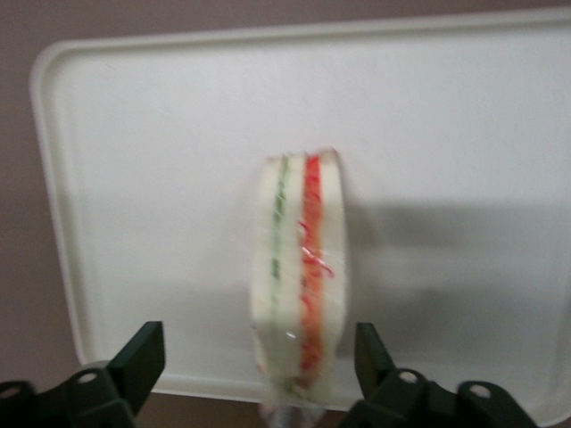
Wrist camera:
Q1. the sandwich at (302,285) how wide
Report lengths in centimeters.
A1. 5.0 cm

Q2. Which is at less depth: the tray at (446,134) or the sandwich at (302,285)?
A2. the sandwich

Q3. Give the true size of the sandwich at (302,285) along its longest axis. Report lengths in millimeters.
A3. 146 mm

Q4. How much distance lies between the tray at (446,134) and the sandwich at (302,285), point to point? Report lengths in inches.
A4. 5.3 in

